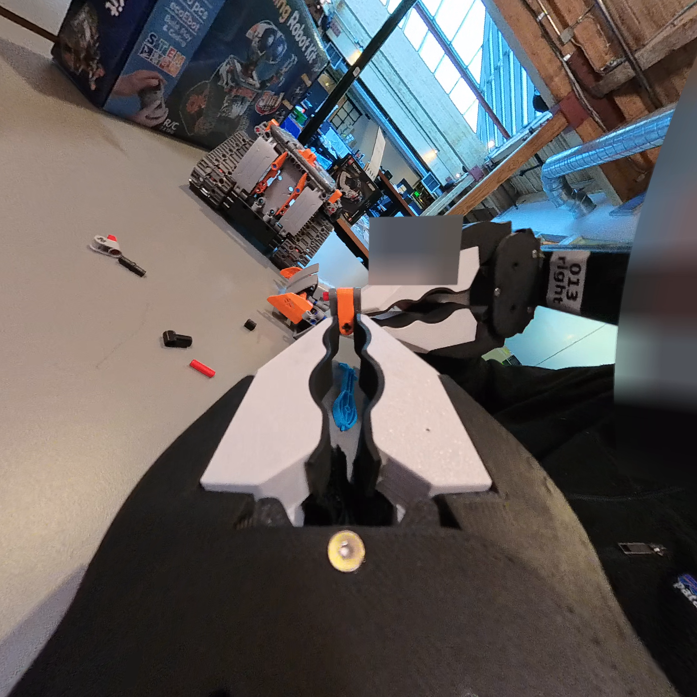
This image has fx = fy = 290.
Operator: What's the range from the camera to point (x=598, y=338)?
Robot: Estimated at 2938 mm.
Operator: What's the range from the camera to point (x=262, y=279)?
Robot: Estimated at 332 mm.
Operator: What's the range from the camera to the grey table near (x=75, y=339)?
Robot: Estimated at 146 mm.
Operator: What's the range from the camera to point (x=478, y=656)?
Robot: Estimated at 39 mm.
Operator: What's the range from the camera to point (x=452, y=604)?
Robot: Estimated at 43 mm.
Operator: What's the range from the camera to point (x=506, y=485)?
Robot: Estimated at 63 mm.
